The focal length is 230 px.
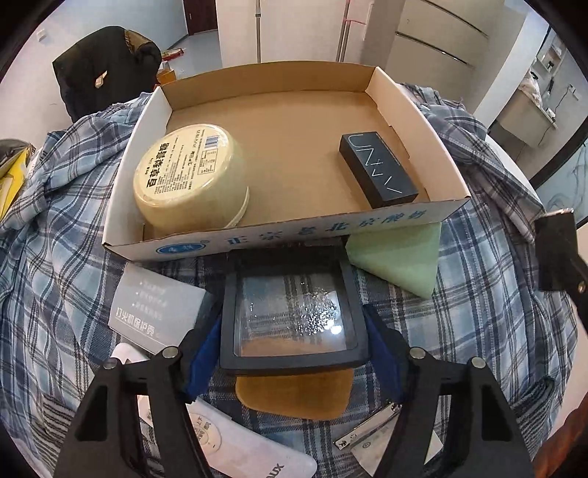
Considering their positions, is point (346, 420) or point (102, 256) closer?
point (346, 420)

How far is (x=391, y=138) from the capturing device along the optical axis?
189 mm

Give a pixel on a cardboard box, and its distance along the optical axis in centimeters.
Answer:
(304,235), 13.2 centimeters

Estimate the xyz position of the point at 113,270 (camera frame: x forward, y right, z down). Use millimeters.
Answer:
(132, -138, 17)

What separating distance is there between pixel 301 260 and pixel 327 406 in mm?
86

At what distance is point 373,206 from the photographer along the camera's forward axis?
0.505 ft

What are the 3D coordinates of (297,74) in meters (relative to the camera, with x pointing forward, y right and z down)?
(0.186, 0.004, -0.183)

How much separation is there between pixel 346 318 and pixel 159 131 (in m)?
0.22

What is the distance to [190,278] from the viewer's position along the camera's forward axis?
13.6 cm

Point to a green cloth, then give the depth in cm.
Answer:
(400, 257), 14.2 cm

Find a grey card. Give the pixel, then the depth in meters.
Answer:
(154, 309), 0.108 meters

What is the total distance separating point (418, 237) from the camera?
148 millimetres

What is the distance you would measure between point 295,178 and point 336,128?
75 mm

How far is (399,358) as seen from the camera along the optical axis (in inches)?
2.76

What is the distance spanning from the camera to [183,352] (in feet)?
0.24

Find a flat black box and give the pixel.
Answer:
[378, 169]

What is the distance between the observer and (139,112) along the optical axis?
0.638 ft

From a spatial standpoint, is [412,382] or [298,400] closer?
[412,382]

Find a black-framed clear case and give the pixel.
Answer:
(294, 313)

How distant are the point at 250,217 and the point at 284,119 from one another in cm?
11.0

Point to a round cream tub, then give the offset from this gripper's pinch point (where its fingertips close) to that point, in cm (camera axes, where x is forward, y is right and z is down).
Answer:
(189, 176), offset (-2.5, -5.4, -7.2)

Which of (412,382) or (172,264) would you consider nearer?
(412,382)

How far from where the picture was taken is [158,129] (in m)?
0.17
